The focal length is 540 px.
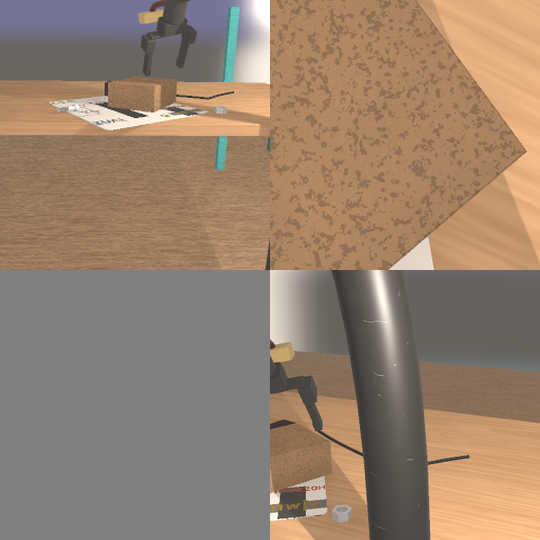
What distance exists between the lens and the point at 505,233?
223mm

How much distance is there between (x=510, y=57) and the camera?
22.9cm

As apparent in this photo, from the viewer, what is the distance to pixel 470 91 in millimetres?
154

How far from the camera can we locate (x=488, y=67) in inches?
8.89

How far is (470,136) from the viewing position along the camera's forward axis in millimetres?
153

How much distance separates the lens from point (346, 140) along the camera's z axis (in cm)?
14.2

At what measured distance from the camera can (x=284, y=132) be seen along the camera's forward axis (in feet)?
0.451

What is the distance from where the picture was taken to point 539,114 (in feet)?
0.758

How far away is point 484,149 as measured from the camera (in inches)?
6.05
